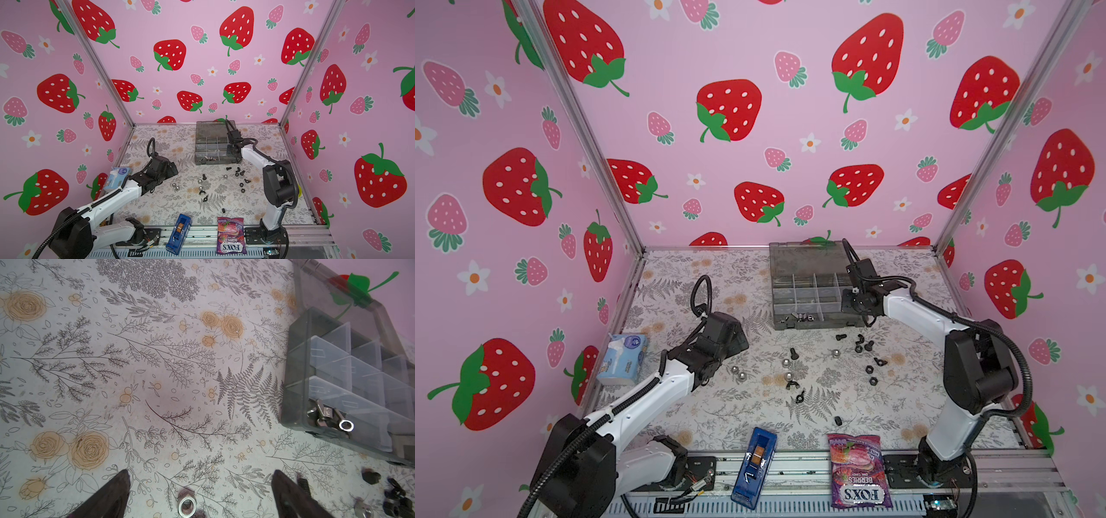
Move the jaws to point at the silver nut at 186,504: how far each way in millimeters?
left by 17mm, down by 108mm
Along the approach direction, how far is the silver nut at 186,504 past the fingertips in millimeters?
44mm
